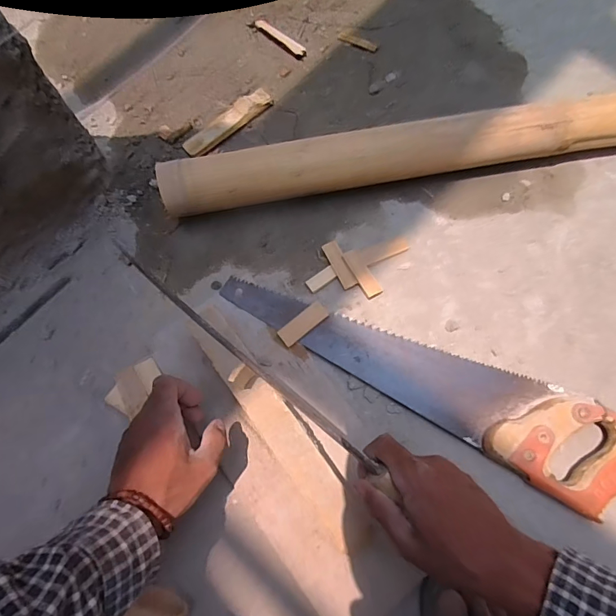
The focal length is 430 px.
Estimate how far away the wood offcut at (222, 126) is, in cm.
62.0
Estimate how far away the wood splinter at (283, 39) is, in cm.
66.4
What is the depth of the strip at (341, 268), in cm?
54.6
